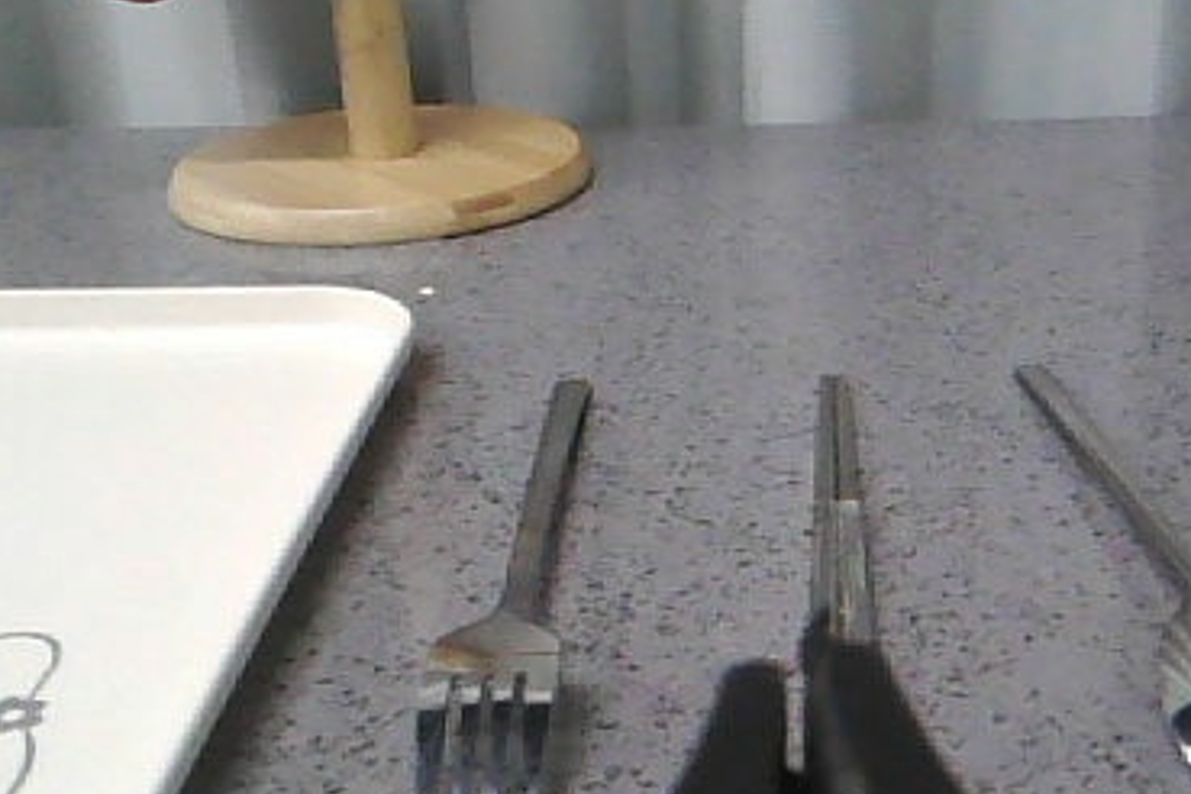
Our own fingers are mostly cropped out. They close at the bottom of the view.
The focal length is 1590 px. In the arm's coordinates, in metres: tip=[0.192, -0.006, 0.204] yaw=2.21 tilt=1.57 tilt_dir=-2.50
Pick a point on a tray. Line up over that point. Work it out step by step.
Tray: at (37, 505)
Going straight down, the gripper lands: below the picture
Error right in the picture ≈ -0.175 m
Error up in the picture ≈ 0.224 m
Picture right, in the arm's axes = (cos(yaw), sin(yaw)) = (cos(2.21), sin(2.21)) = (-0.597, 0.803)
Picture up, in the arm's axes = (-sin(yaw), cos(yaw)) = (-0.803, -0.597)
Move = error right · picture right + error up · picture up = -0.175 · (-0.597, 0.803) + 0.224 · (-0.803, -0.597) = (-0.075, -0.274) m
Target = tip + move = (0.192, -0.006) + (-0.075, -0.274) = (0.117, -0.280) m
Length of the move = √((-0.075)² + (-0.274)²) = 0.284 m
Lined up before moving (within 0.02 m)? 0.284 ≥ 0.02, so no
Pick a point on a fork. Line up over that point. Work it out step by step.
Fork: at (482, 714)
Going straight down, the gripper lands: below the picture
Error right in the picture ≈ -0.056 m
Error up in the picture ≈ 0.125 m
Picture right, in the arm's axes = (cos(yaw), sin(yaw)) = (cos(2.21), sin(2.21)) = (-0.597, 0.803)
Picture up, in the arm's axes = (-sin(yaw), cos(yaw)) = (-0.803, -0.597)
Move = error right · picture right + error up · picture up = -0.056 · (-0.597, 0.803) + 0.125 · (-0.803, -0.597) = (-0.067, -0.120) m
Target = tip + move = (0.192, -0.006) + (-0.067, -0.120) = (0.125, -0.126) m
Length of the move = √((-0.067)² + (-0.120)²) = 0.137 m
Lined up before moving (within 0.02 m)? 0.137 ≥ 0.02, so no
